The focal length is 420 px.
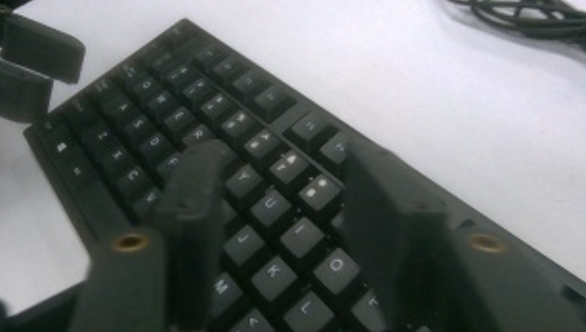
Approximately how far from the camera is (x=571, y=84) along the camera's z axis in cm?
21.9

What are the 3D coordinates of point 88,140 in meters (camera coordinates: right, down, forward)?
(-0.112, -0.014, 0.216)

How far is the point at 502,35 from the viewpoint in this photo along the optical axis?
0.807ft

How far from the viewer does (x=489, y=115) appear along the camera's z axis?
0.705 ft

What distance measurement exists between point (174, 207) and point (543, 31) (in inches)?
9.24

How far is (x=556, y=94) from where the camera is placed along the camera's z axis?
0.217 m

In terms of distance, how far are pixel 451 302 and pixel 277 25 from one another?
0.245 metres

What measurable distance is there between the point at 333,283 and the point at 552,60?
17.3 centimetres

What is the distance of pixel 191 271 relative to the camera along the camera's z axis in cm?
6.8

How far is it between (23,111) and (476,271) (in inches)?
7.26

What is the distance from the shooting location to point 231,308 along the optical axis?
0.155 meters

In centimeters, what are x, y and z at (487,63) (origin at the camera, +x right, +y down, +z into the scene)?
(10.5, -5.6, 23.5)

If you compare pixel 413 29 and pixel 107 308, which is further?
pixel 413 29

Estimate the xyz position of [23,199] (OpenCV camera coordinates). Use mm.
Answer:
(-154, 19, 223)

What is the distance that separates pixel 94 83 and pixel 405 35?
0.639ft

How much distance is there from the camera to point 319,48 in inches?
10.30

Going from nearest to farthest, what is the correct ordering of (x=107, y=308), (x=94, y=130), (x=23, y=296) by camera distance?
(x=107, y=308), (x=23, y=296), (x=94, y=130)

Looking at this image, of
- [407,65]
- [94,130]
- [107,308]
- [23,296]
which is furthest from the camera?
[407,65]

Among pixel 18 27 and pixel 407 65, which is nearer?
pixel 18 27

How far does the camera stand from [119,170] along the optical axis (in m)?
0.201

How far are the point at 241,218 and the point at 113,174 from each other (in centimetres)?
7.4

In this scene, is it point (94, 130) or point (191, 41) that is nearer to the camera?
point (94, 130)

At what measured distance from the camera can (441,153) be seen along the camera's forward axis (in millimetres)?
206
